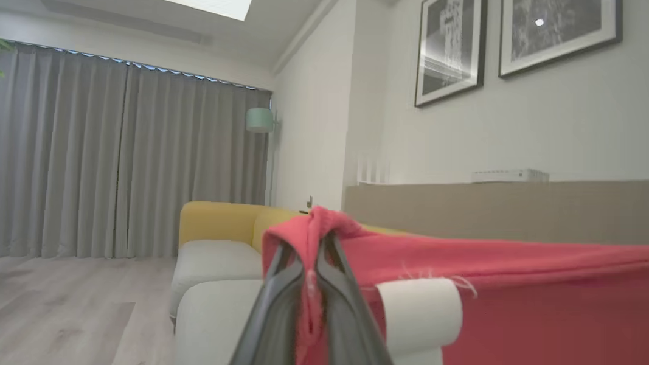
depth from camera for the spot at (197, 21)
[1] 7.7 meters [2] 12.5 meters [3] 2.9 meters [4] 4.7 meters

3

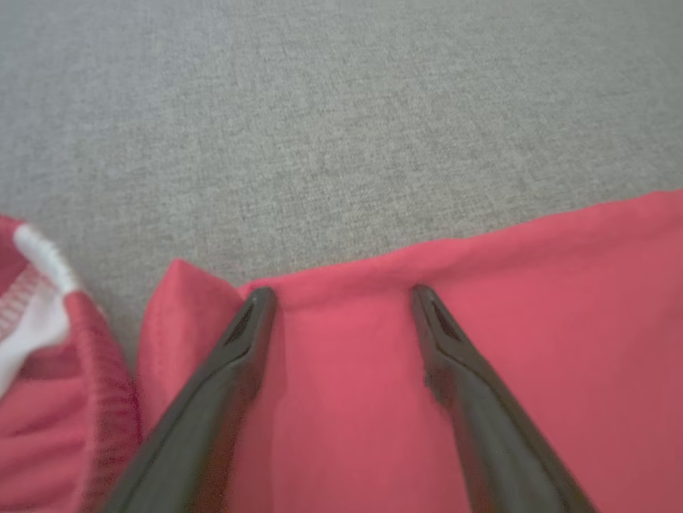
depth from camera for the spot at (124, 224)
(in m) No need to be exact.

0.1 meters

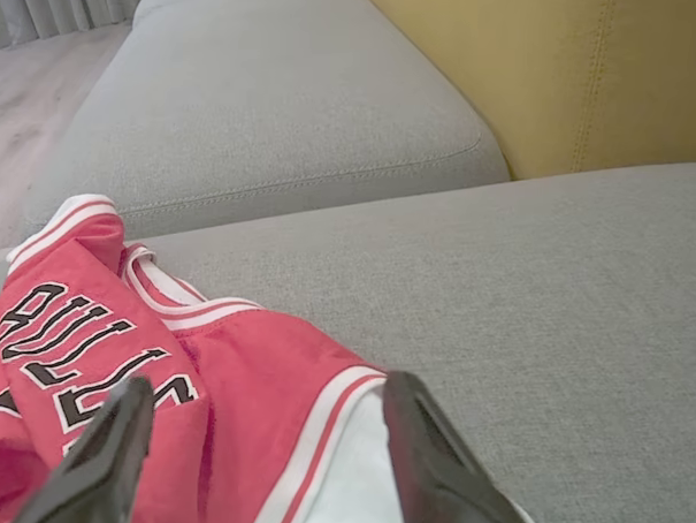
depth from camera for the spot at (660, 333)
[1] 0.5 meters [2] 0.3 meters [3] 0.7 meters

2

